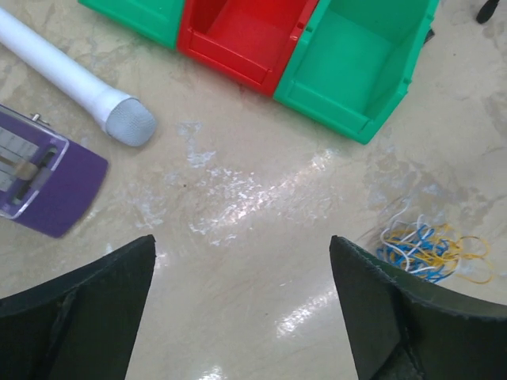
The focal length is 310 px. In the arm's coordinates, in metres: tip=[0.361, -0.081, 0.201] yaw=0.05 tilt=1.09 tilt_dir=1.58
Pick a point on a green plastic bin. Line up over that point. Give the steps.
Green plastic bin: pixel (155, 19)
Spot straight below the gripper: (231, 257)
Gap right in the image ≈ -0.089 m
Gap up in the image ≈ 0.246 m
Image right, in the arm's axes = (cos(yaw), sin(yaw)) = (cos(0.05), sin(0.05)) = (0.999, 0.050)
Image up, in the arm's axes = (-sin(yaw), cos(yaw)) = (-0.050, 0.999)
Move = gap right × image right + gap up × image up = -0.089 × (0.999, 0.050) + 0.246 × (-0.050, 0.999) = (-0.101, 0.241) m
New position = tip + move = (0.361, -0.081) + (-0.101, 0.241) = (0.260, 0.160) m
Distance to move = √((-0.101)² + 0.241²) = 0.261 m
Lined up to begin with (within 0.02 m)? 0.261 ≥ 0.02, so no
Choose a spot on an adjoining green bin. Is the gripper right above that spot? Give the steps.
Adjoining green bin: pixel (347, 77)
Spot straight below the gripper: (231, 257)
Gap right in the image ≈ 0.141 m
Gap up in the image ≈ 0.226 m
Image right, in the arm's axes = (cos(yaw), sin(yaw)) = (cos(0.05), sin(0.05)) = (0.999, 0.050)
Image up, in the arm's axes = (-sin(yaw), cos(yaw)) = (-0.050, 0.999)
Move = gap right × image right + gap up × image up = 0.141 × (0.999, 0.050) + 0.226 × (-0.050, 0.999) = (0.130, 0.233) m
New position = tip + move = (0.361, -0.081) + (0.130, 0.233) = (0.491, 0.152) m
Distance to move = √(0.130² + 0.233²) = 0.267 m
Lined up (within 0.02 m)? 0.267 ≥ 0.02, so no
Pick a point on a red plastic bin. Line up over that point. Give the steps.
Red plastic bin: pixel (245, 39)
Spot straight below the gripper: (231, 257)
Gap right in the image ≈ 0.010 m
Gap up in the image ≈ 0.268 m
Image right, in the arm's axes = (cos(yaw), sin(yaw)) = (cos(0.05), sin(0.05)) = (0.999, 0.050)
Image up, in the arm's axes = (-sin(yaw), cos(yaw)) = (-0.050, 0.999)
Move = gap right × image right + gap up × image up = 0.010 × (0.999, 0.050) + 0.268 × (-0.050, 0.999) = (-0.003, 0.268) m
New position = tip + move = (0.361, -0.081) + (-0.003, 0.268) = (0.358, 0.187) m
Distance to move = √((-0.003)² + 0.268²) = 0.268 m
Lined up to begin with (within 0.02 m)? 0.268 ≥ 0.02, so no
